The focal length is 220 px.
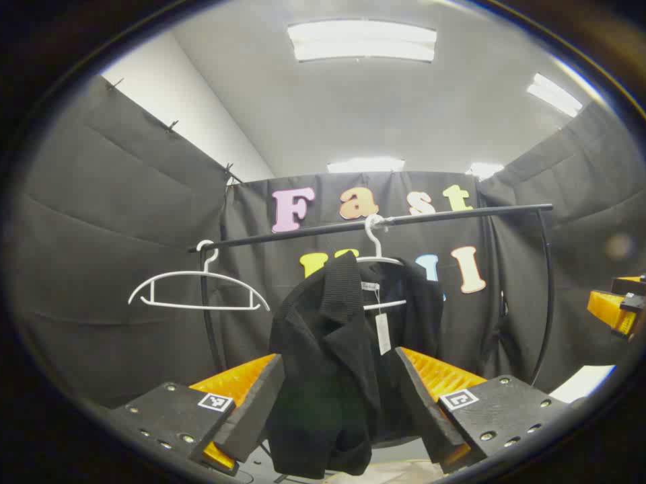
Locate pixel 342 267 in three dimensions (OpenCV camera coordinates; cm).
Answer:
(3.1, 4.8, 34.6)

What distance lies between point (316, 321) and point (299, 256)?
1062 mm

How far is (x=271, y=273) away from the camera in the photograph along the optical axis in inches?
52.65

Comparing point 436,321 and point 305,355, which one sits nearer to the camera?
point 305,355

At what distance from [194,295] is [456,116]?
10.490ft

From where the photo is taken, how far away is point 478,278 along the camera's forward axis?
909 mm

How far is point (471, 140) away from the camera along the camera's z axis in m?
2.070

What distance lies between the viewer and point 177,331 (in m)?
0.853

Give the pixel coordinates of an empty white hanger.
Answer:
(198, 289)

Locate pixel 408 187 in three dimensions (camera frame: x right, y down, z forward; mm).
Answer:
(559, -416, 1304)

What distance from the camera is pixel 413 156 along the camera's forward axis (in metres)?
2.847

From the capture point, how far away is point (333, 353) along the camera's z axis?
27.9cm

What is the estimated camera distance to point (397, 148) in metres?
2.746

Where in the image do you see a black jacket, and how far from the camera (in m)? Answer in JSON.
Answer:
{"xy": [330, 376], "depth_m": 0.262}

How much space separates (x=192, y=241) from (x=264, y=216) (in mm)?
558

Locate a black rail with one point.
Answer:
(444, 214)

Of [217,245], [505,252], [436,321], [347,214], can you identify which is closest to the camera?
[436,321]

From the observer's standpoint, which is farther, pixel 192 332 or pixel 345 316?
pixel 192 332

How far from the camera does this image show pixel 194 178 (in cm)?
119.2

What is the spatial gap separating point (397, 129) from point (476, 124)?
1.080 metres
